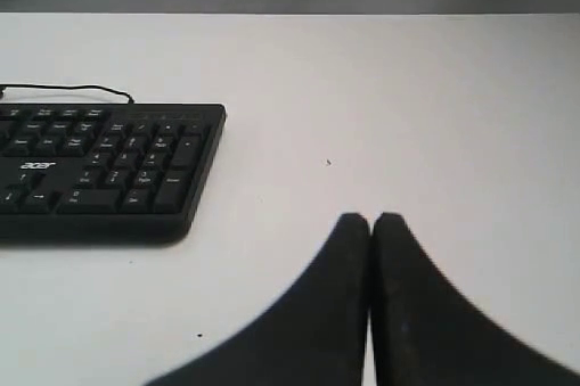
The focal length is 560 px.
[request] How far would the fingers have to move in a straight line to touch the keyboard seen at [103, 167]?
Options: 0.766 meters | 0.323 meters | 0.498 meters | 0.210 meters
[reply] 0.323 meters
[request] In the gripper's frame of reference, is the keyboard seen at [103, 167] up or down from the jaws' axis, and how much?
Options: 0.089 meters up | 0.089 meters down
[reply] 0.089 meters down
